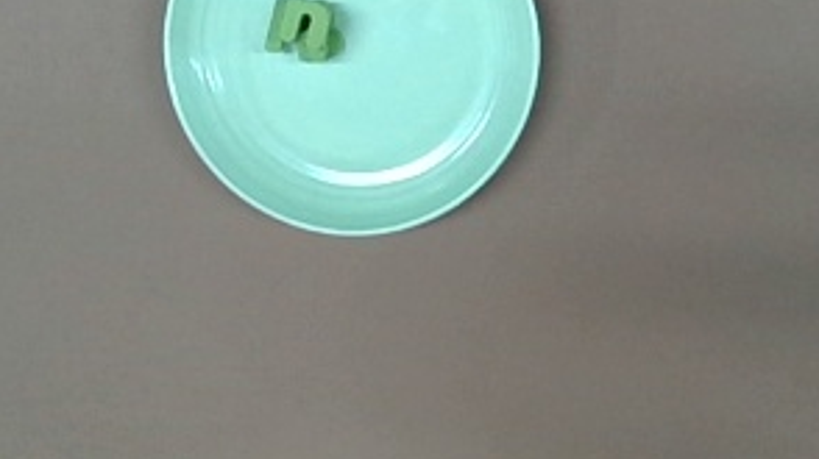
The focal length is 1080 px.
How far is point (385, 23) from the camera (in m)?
0.589
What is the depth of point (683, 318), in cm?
60.7
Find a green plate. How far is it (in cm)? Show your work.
Location: (441, 121)
Endpoints: (162, 47), (539, 47)
Size in pixels = 539 - 162 = 377 px
Real size ≈ 20.0 cm
Depth = focal length * real size / size in pixels = 1080 * 20.0 / 377 = 57.3 cm
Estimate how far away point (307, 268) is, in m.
0.615
